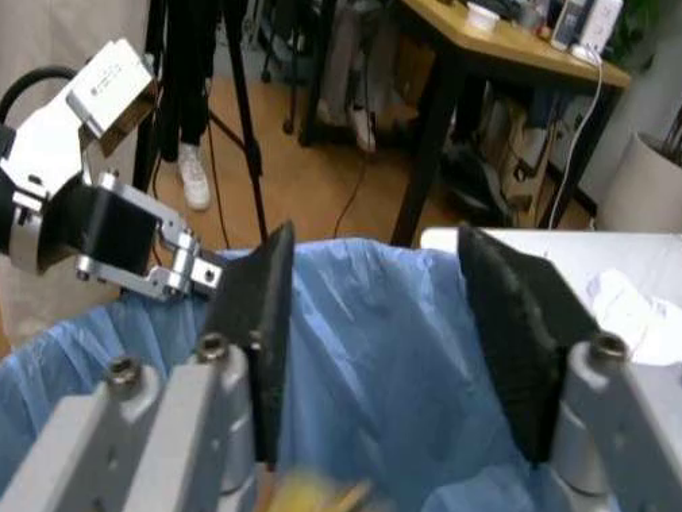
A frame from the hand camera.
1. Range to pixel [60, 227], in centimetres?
Roughly 25.9 cm.
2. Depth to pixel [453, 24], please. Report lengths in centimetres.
Roughly 125.1 cm.
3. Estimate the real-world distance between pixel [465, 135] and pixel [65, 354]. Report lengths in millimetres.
Roughly 2342 mm.
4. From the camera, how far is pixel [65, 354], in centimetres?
Roughly 20.6 cm.
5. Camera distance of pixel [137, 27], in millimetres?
Roughly 620 mm.
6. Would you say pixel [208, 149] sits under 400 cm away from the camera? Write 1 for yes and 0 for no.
1
